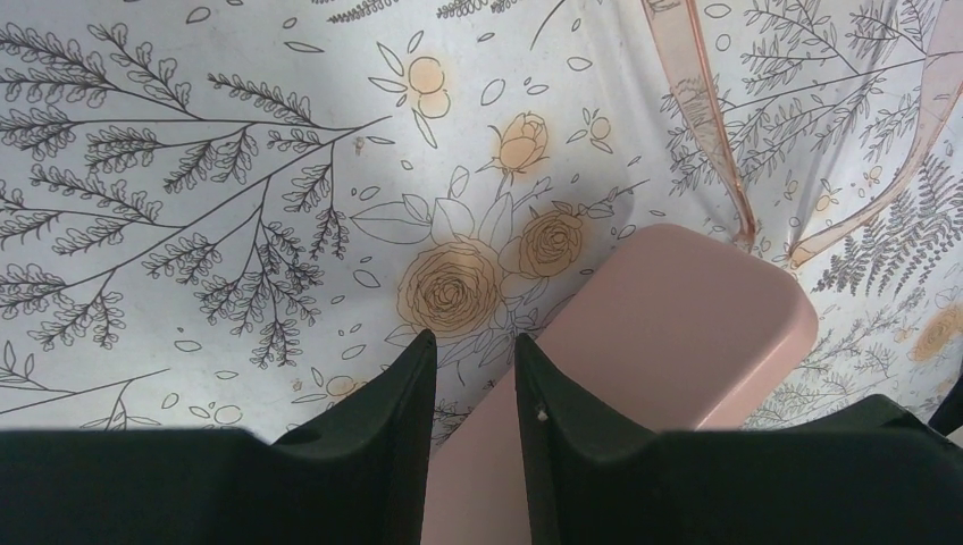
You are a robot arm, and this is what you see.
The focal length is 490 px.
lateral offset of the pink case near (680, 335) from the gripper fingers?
Right: 5.8 cm.
